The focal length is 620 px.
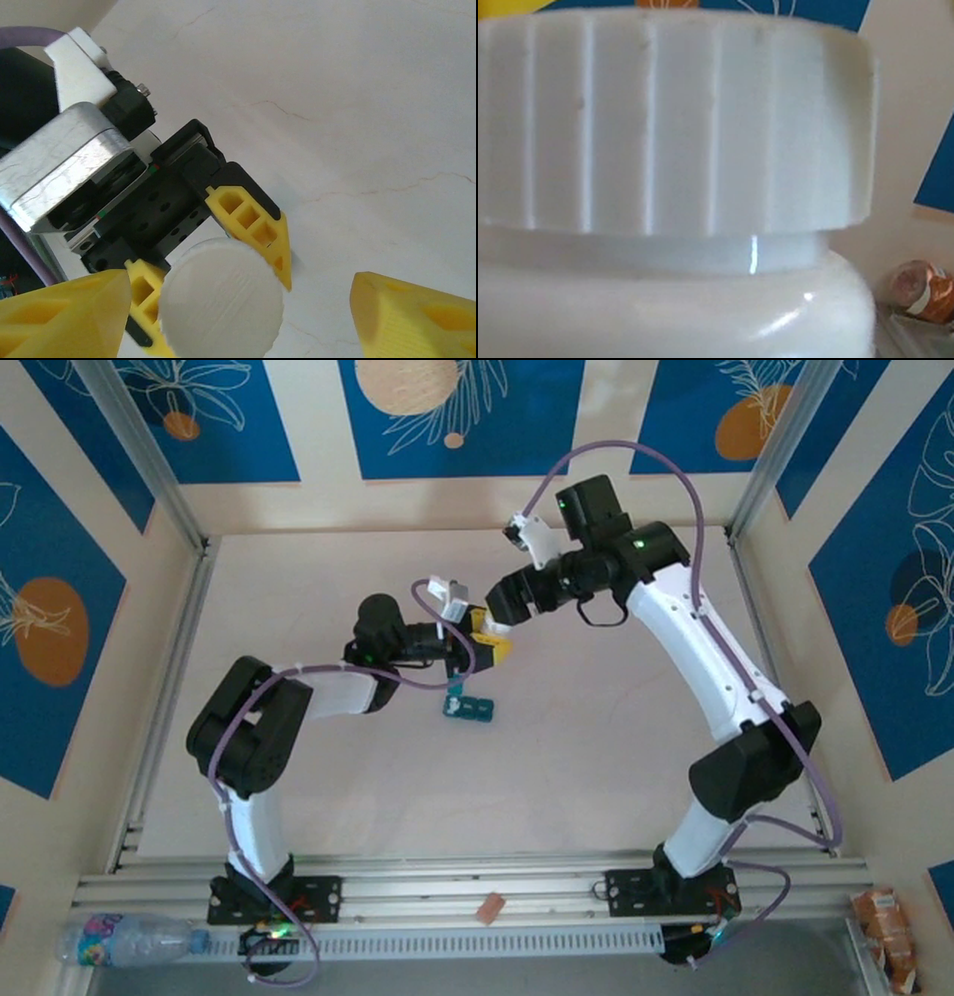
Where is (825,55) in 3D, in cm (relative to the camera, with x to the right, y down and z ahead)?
(1.0, -1.2, 6.1)

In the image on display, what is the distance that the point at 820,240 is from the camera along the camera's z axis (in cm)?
6.5

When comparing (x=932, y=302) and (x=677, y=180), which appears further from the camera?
(x=932, y=302)

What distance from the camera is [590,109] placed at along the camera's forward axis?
2.12 inches

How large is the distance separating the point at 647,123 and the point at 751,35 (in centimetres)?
1.2

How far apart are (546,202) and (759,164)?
20 millimetres

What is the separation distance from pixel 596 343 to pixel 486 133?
0.073 ft

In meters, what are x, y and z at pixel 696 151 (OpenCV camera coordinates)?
(-0.002, -0.002, 0.055)

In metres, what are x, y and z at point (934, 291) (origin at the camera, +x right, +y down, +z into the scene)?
(0.226, 0.118, 0.683)

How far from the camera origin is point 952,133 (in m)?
0.681

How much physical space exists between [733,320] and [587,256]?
0.047 feet

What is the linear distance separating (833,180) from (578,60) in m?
0.027

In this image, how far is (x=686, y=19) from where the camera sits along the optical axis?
0.055 meters

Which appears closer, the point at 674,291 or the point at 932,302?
the point at 674,291

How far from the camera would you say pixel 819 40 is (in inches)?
2.39

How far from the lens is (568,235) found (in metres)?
0.055

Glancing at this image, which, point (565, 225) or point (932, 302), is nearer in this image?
point (565, 225)

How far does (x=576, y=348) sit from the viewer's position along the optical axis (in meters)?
0.052

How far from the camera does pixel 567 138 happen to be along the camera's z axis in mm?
54

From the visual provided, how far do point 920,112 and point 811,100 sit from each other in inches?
25.28

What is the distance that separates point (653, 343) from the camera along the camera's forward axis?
0.173 feet
